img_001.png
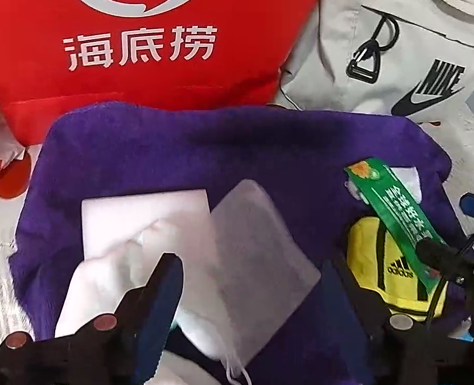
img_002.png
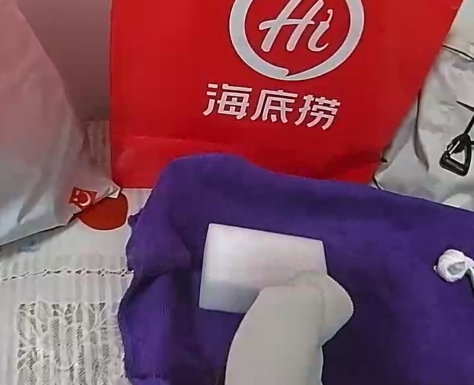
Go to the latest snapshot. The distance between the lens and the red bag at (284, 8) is 22.9 centimeters.
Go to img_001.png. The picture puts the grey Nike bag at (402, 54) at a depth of 24.2 centimeters.
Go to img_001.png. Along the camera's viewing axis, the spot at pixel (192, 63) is 20.1 centimeters out.
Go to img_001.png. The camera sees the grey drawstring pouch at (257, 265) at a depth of 20.3 centimeters.
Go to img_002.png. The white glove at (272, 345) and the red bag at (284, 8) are 20.7 centimeters apart.
